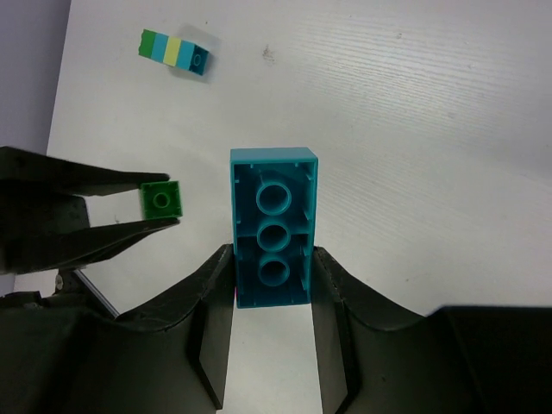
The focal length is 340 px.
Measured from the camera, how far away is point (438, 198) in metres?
0.276

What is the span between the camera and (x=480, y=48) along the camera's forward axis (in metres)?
0.256

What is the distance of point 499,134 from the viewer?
0.251m

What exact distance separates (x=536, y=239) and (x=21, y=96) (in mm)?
830

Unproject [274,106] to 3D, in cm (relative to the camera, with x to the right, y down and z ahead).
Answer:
(0.2, -10.6, 36.4)

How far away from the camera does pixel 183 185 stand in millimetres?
449

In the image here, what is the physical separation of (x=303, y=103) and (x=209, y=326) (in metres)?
0.295

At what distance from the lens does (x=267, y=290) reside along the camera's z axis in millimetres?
141

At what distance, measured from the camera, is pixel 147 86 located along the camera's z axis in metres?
0.487

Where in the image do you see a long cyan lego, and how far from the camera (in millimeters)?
(275, 226), 137 millimeters

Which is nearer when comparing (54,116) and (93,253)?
(93,253)

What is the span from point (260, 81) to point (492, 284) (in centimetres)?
29.3

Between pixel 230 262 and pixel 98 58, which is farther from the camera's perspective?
pixel 98 58

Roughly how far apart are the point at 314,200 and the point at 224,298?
4.8 centimetres

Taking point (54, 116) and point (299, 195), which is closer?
point (299, 195)

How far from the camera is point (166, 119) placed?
1.526 feet

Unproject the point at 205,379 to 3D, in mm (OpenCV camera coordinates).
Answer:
(-16, 42, 82)

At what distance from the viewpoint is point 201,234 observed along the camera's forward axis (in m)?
0.433
